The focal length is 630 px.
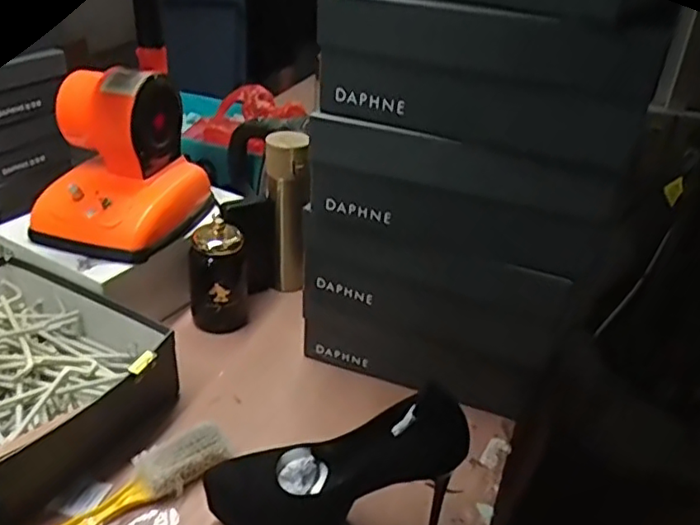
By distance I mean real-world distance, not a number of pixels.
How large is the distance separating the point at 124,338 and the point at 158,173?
0.232 m

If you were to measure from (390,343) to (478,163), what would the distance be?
25.5cm

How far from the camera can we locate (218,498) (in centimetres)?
60.7

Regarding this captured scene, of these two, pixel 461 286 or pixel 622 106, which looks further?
pixel 461 286

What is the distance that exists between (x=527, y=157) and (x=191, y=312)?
1.696ft

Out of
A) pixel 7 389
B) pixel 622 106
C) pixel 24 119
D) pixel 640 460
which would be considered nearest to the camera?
pixel 622 106

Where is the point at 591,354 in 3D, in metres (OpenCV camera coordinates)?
(0.335, 0.128, 0.880)

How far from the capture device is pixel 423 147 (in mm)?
611

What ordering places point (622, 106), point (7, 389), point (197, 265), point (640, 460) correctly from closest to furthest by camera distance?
1. point (622, 106)
2. point (7, 389)
3. point (197, 265)
4. point (640, 460)

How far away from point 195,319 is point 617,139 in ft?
1.917

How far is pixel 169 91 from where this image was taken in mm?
861

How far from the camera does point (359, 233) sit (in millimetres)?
671

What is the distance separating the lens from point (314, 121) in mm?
639

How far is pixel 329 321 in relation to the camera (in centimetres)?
78.1

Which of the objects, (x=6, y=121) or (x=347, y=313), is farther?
(x=6, y=121)

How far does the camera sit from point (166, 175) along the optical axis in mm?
869

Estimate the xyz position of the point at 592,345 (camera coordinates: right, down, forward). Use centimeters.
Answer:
(33.7, 11.5, 88.1)

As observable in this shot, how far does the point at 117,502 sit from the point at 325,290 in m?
0.313

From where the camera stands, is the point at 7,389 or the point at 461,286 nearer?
the point at 461,286

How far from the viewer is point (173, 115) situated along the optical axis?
87.8cm

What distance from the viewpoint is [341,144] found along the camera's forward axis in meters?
0.636

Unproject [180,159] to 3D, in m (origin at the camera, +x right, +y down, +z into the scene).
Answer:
(-0.245, -0.149, 0.917)

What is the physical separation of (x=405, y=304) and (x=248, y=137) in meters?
0.442
